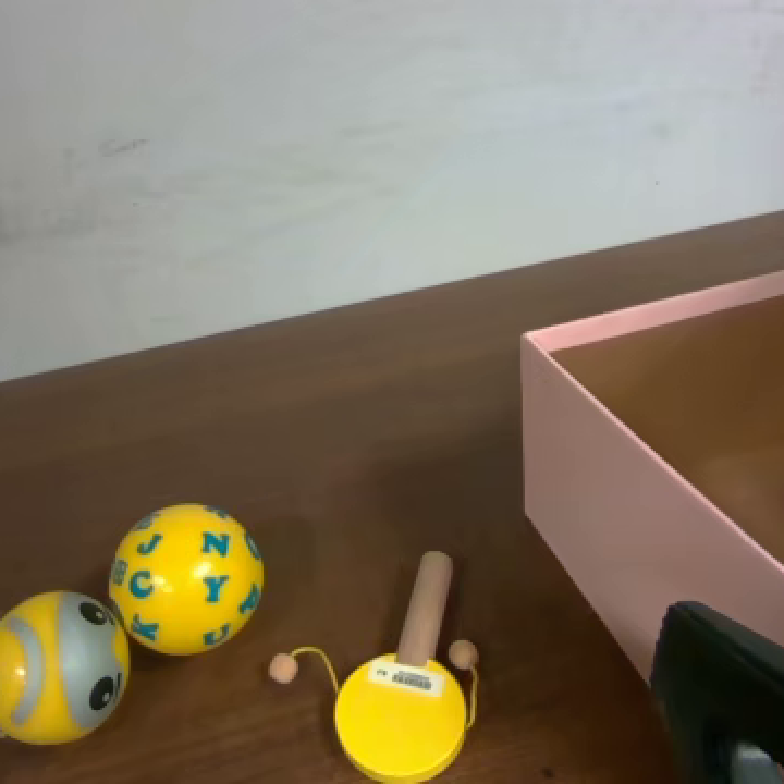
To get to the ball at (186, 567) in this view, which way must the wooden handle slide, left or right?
left

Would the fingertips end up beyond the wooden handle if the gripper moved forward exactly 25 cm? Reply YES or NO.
YES

